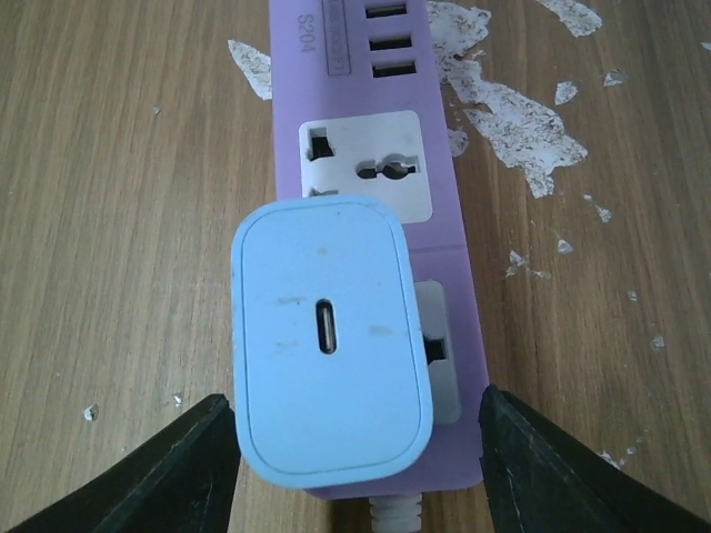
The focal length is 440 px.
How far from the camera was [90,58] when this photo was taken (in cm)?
17.2

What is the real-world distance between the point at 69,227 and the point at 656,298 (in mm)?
197

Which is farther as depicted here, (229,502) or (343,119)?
(343,119)

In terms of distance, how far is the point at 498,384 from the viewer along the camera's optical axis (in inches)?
5.08

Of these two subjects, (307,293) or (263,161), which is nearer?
(307,293)

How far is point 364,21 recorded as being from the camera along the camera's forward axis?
13.0cm

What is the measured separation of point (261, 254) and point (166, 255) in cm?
9.4

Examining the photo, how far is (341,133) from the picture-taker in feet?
0.395

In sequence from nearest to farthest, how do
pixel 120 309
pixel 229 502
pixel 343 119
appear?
pixel 229 502 < pixel 343 119 < pixel 120 309

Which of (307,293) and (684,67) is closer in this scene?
(307,293)

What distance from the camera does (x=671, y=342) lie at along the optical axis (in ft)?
0.423

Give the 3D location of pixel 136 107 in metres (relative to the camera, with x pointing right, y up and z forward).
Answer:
(-0.084, 0.061, 0.164)

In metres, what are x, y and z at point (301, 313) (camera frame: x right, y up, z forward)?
(-0.008, -0.007, 0.064)

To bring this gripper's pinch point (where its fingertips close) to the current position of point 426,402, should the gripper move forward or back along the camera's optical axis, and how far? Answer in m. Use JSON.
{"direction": "back", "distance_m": 0.035}

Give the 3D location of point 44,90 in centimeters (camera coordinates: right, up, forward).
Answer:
(-12.3, 7.0, 16.9)

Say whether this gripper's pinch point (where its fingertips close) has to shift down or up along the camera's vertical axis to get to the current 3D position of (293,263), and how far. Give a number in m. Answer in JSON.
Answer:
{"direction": "up", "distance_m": 0.034}

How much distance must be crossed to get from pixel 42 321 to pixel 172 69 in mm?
104

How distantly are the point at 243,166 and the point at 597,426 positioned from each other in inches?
5.52

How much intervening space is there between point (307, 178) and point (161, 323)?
7.0cm

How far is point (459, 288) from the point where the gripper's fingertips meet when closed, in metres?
0.039

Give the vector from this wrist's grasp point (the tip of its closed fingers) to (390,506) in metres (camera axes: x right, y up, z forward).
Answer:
(0.008, -0.027, 0.013)

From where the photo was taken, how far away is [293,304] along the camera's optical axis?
0.065m

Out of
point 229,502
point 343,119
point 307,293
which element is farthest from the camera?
point 343,119

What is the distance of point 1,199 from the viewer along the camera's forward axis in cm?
15.7

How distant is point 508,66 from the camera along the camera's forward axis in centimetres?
15.9

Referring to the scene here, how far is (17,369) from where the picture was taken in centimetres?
14.0

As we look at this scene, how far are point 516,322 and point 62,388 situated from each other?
144 mm
